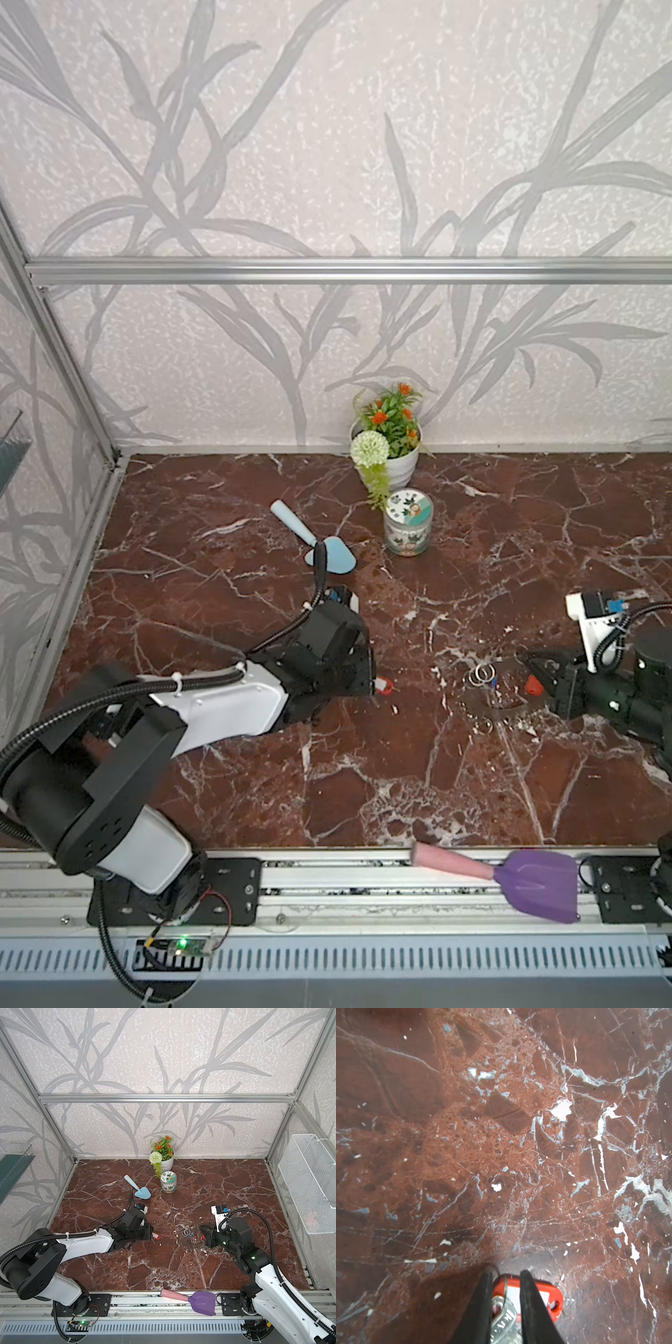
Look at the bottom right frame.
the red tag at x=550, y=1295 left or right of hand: right
